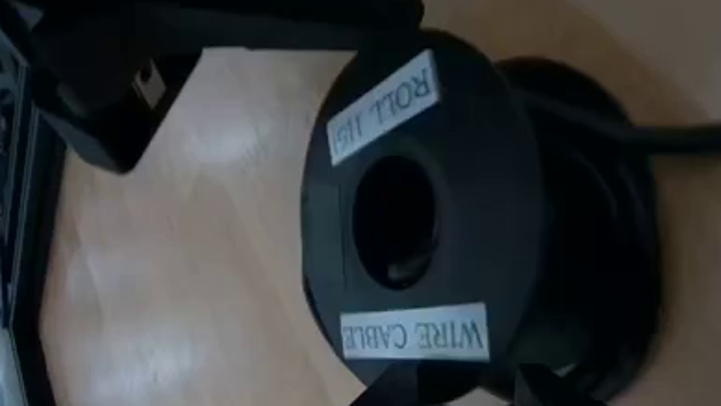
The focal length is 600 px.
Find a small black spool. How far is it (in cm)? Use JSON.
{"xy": [488, 206], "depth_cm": 9.7}
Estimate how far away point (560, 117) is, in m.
0.110
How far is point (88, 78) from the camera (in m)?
0.136
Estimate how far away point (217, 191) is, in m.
0.243
